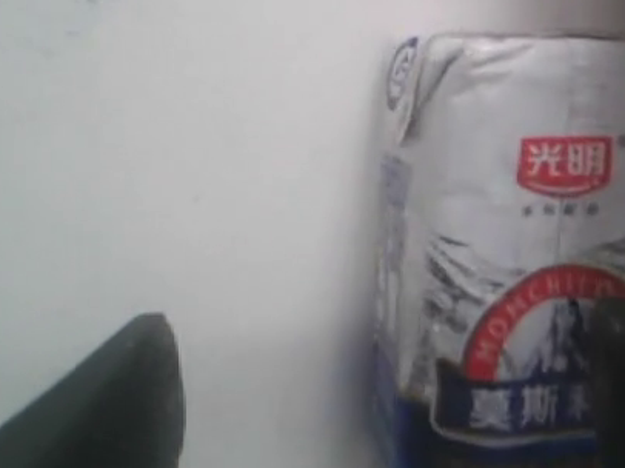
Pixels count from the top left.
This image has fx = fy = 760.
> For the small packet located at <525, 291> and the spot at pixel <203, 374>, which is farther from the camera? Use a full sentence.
As for the small packet located at <525, 291> and the spot at pixel <203, 374>, the farther away is the spot at pixel <203, 374>.
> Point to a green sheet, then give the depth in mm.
I'd need a view that shows the green sheet, and this one doesn't.
